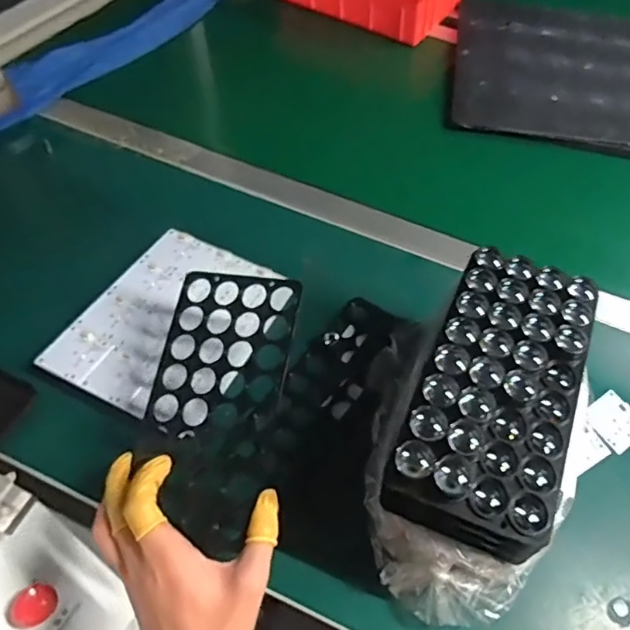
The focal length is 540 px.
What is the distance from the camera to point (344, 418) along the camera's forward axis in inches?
18.98

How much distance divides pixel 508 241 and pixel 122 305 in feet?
1.429

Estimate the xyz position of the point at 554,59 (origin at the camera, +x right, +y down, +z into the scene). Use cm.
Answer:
(36.6, -39.2, 75.5)

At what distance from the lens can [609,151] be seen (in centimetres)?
65.6

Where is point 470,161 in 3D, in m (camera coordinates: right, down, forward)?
(0.200, -0.197, 0.657)

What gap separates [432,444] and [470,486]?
3.1 centimetres

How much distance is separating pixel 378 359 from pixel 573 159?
0.396m

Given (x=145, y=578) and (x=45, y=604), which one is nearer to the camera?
(x=145, y=578)

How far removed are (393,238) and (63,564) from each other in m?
0.429

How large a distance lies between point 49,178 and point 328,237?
36.0 cm

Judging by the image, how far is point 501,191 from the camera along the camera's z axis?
63.2cm

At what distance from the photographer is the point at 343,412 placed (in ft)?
1.589

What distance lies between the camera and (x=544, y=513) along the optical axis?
29.9 cm

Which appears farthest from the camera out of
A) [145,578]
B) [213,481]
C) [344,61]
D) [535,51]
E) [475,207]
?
[344,61]

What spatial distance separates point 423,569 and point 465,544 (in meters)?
0.043

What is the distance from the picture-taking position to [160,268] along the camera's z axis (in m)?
0.557

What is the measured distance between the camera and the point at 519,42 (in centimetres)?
77.9

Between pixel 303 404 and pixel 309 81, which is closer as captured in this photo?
pixel 303 404

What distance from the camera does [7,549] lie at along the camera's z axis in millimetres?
494

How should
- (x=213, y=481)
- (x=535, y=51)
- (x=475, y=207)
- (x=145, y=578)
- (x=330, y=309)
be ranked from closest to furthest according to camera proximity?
(x=145, y=578), (x=213, y=481), (x=330, y=309), (x=475, y=207), (x=535, y=51)

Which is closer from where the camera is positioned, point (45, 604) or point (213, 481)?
point (213, 481)

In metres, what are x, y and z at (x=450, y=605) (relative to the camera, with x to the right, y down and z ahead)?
(0.096, 0.200, 0.372)

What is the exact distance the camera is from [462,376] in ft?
1.100
